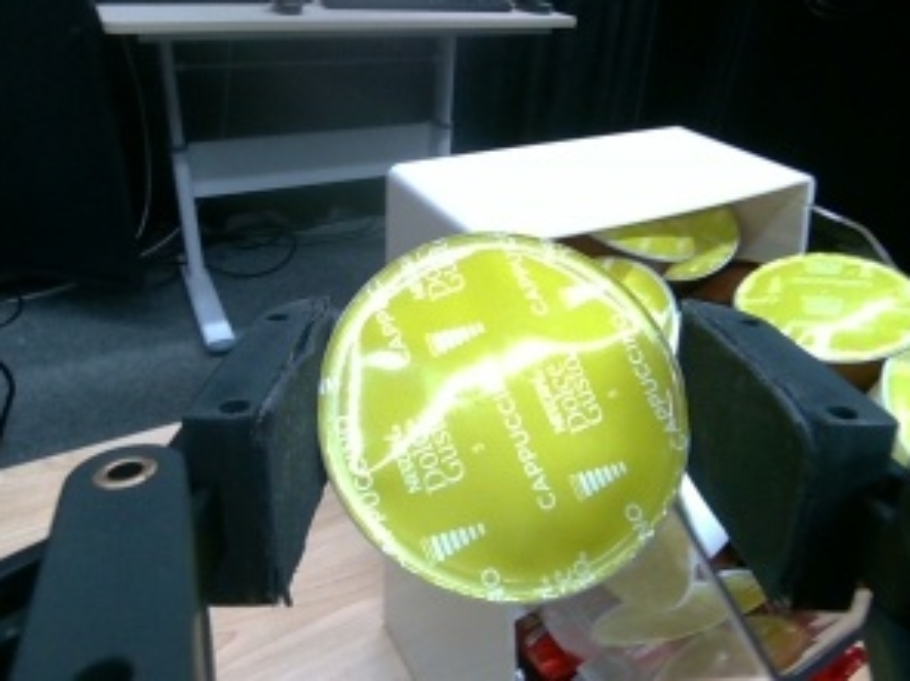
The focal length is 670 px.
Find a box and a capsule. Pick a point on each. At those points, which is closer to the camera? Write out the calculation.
Box: at (587, 180), depth ~ 22.1 cm
Capsule: at (501, 411), depth ~ 8.4 cm
Compare the depths: 8.4 < 22.1
Closer to the camera: capsule
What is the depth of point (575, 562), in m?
0.082
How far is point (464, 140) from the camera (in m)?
2.193
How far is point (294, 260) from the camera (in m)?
1.991
